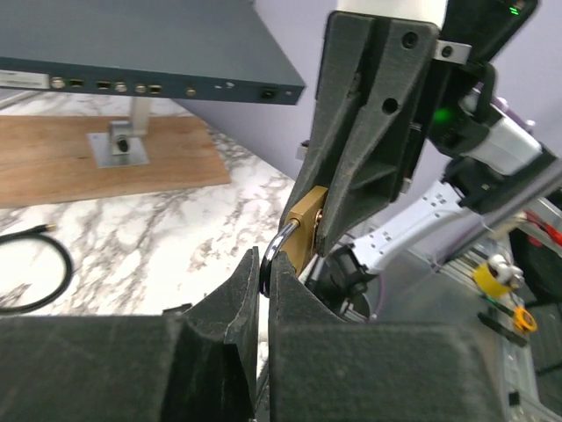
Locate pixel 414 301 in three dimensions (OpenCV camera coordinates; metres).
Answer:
(0.312, 0.205, 0.812)

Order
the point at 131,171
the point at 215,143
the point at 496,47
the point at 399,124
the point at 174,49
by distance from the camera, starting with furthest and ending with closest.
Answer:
the point at 215,143 → the point at 131,171 → the point at 174,49 → the point at 496,47 → the point at 399,124

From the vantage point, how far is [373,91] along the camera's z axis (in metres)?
0.174

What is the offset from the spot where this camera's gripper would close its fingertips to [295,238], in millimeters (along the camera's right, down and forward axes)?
(12, -8, 7)

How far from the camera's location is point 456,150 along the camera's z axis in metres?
0.308

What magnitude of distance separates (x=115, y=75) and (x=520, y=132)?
492 mm

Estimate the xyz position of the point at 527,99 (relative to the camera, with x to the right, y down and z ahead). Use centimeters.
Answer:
(45.8, -21.6, 63.8)

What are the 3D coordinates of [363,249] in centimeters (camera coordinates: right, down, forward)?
(13.9, 5.9, 60.2)

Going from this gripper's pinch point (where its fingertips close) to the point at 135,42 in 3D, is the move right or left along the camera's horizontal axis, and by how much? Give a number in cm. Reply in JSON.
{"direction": "left", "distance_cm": 19.4}

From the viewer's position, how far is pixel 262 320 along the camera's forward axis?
77 millimetres

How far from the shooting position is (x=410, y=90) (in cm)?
17.0

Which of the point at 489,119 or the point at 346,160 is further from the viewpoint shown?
the point at 489,119

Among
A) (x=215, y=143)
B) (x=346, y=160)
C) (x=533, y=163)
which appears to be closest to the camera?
(x=346, y=160)

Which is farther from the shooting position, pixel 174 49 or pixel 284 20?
pixel 284 20

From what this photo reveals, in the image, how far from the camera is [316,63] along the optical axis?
744 millimetres

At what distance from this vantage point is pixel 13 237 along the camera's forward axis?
0.543 metres

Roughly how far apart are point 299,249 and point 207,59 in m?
0.445

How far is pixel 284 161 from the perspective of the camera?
93.1 cm

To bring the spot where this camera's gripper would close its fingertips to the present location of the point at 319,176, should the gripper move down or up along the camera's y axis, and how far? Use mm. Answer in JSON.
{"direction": "up", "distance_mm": 38}

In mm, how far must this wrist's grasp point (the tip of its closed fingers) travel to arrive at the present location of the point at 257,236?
602

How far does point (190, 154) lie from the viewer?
2.626 ft

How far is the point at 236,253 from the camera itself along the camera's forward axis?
0.700 metres

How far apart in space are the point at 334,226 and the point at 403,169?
0.234 feet

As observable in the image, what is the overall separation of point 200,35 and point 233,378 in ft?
1.926

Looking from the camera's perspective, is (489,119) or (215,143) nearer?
(489,119)

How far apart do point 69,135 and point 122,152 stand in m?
0.113

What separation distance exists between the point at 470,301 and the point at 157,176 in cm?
82.9
